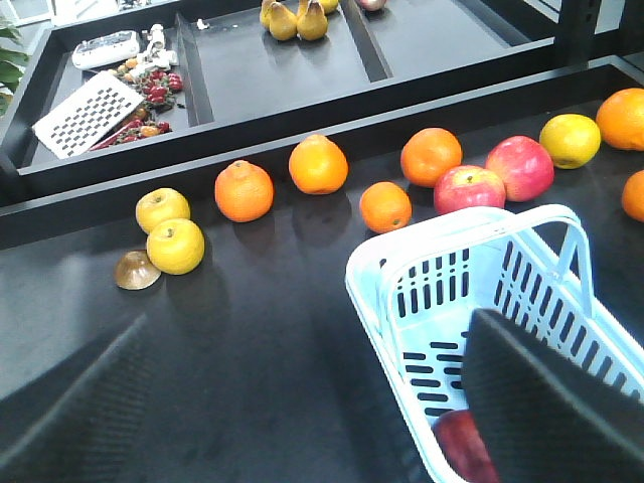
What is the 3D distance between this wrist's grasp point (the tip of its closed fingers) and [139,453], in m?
0.45

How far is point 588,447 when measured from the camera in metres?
0.07

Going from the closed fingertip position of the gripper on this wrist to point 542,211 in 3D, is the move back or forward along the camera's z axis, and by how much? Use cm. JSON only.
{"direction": "forward", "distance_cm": 26.7}

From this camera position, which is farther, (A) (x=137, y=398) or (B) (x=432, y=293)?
(B) (x=432, y=293)

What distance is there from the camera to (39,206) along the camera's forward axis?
2.632ft

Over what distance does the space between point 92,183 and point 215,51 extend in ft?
1.75

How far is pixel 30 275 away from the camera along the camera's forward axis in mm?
786

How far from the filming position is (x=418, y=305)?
59.6cm

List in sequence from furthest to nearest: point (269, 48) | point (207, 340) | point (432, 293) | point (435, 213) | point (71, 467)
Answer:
point (269, 48) → point (435, 213) → point (207, 340) → point (432, 293) → point (71, 467)

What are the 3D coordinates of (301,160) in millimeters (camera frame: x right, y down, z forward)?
(-14, -93, 768)

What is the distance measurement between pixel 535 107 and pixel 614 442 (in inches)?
35.59

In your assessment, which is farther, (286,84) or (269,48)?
(269,48)

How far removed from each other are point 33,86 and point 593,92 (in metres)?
1.17

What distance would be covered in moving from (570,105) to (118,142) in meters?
0.84

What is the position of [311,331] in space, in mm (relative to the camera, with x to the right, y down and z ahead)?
(1, 141, 633)

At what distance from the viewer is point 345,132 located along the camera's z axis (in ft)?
2.71

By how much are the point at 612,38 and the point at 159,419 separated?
97.0cm

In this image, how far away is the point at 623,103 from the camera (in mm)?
736

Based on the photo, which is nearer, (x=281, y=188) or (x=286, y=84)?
(x=281, y=188)

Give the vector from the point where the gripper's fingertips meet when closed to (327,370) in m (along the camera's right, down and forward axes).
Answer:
(0.020, 0.147, 0.470)

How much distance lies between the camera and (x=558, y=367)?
3.58 inches

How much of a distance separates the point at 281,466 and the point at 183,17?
48.05 inches

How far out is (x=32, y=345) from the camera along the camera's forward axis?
68.6 cm

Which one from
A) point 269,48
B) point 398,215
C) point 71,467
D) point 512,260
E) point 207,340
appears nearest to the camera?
point 71,467

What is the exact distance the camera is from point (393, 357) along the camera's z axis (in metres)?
0.43

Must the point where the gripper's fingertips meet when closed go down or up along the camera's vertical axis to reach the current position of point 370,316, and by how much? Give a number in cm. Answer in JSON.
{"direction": "down", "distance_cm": 5.9}

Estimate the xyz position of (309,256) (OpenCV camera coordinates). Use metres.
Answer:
(-0.002, 0.052, 0.726)
